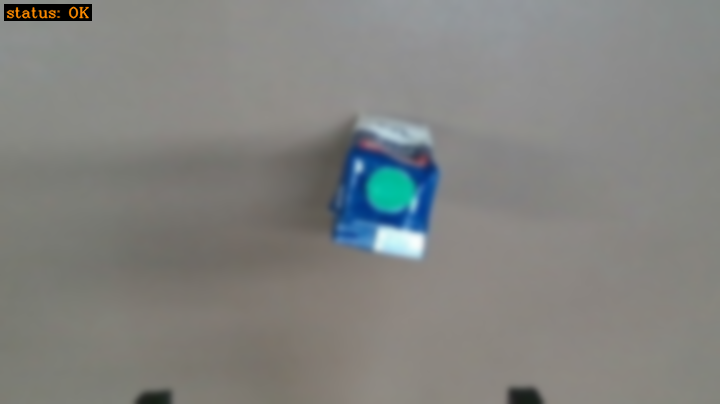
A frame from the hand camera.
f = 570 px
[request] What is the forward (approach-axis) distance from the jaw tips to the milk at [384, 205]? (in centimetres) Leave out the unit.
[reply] 25.5
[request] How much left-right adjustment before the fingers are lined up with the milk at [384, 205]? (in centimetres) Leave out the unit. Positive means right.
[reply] +1.8
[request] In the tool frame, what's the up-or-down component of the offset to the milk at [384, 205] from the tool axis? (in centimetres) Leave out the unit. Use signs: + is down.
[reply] -2.1
